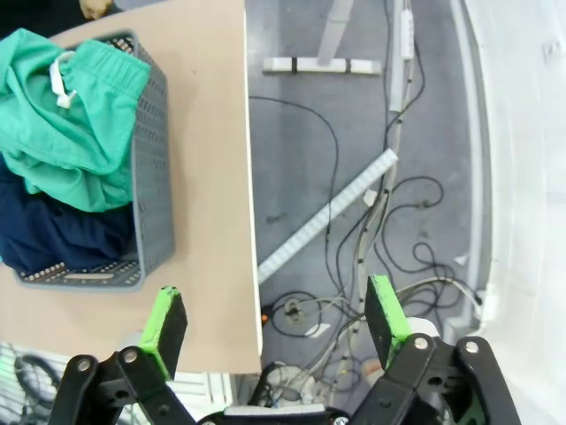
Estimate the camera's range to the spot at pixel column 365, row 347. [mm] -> 1245 millimetres
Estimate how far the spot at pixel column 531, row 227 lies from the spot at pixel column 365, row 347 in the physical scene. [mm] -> 807 millimetres
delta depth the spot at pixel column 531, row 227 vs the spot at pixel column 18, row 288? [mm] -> 417 millimetres
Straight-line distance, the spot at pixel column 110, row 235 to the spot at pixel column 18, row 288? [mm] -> 312 millimetres
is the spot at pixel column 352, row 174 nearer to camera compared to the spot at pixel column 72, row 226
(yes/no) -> no
